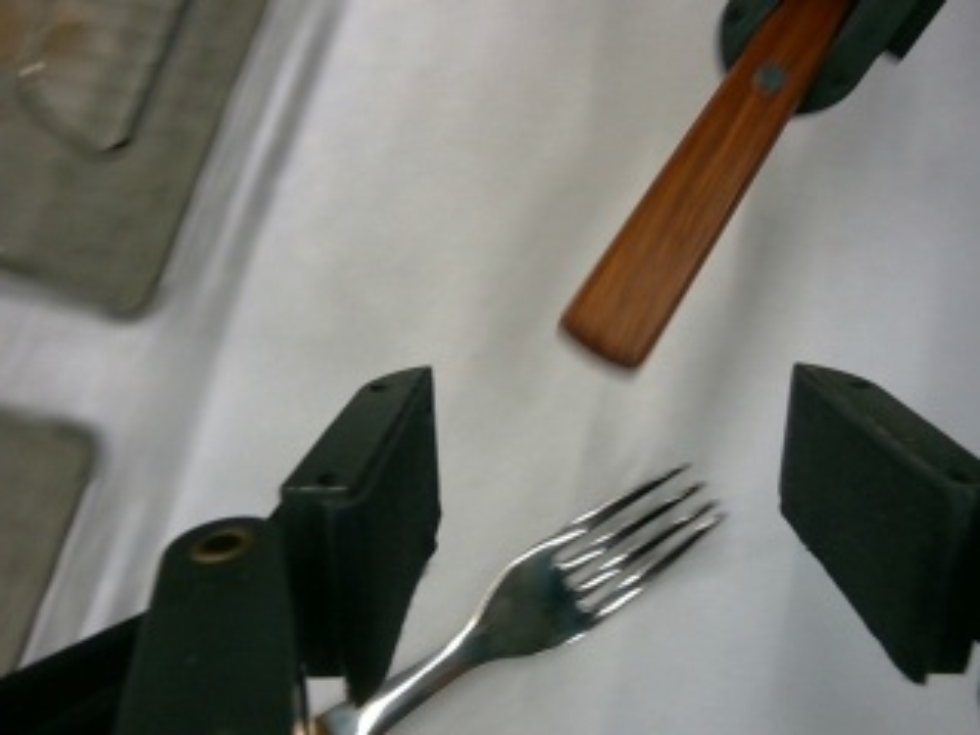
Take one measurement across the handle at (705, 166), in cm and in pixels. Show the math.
Real size: about 1.4 cm
Endpoints: (678, 149), (743, 190)
Apparent size = sqrt((743 - 678)^2 + (190 - 149)^2) = 77 px
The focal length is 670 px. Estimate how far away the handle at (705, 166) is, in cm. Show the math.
Distance from the camera = focal length * real size / apparent size = 670 * 1.4 / 77 = 12.2 cm
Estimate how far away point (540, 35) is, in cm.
20.4
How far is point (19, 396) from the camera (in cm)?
18.8
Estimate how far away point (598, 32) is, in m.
0.20
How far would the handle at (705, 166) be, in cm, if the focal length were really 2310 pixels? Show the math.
Distance from the camera = focal length * real size / apparent size = 2310 * 1.4 / 77 = 42.0 cm
